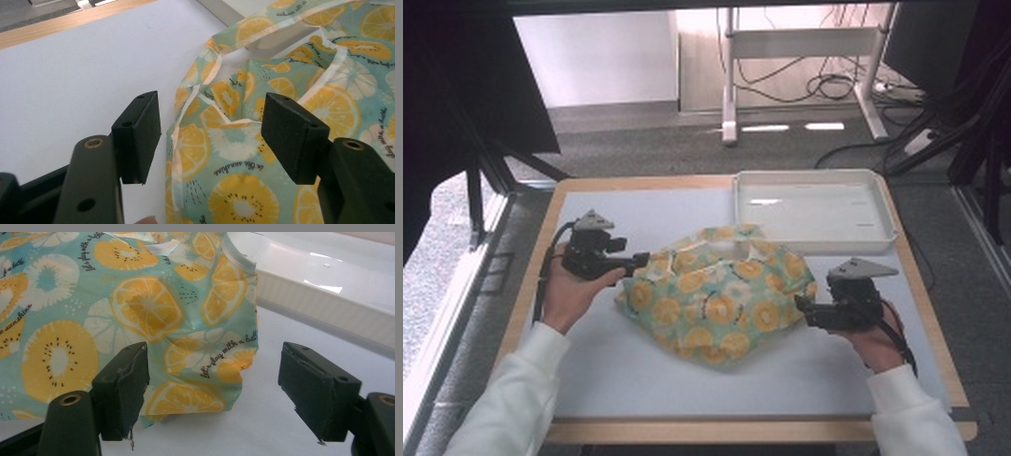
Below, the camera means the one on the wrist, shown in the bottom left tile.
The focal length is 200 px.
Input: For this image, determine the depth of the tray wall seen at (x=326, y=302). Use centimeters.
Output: roughly 19.5 centimeters
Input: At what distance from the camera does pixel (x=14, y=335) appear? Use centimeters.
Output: roughly 12.3 centimeters
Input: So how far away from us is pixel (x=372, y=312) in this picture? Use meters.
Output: roughly 0.179 meters
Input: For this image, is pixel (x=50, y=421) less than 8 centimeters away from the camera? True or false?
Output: true
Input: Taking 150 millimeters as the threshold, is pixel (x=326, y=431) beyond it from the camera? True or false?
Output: false
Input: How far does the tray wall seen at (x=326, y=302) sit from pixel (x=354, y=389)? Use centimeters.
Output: roughly 15.9 centimeters
